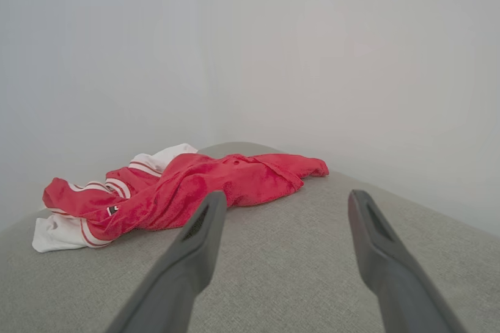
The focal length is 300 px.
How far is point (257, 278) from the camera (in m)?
0.311
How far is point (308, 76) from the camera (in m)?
0.677
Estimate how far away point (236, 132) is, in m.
0.947
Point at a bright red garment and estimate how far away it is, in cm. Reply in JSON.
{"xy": [148, 201], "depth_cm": 37.4}
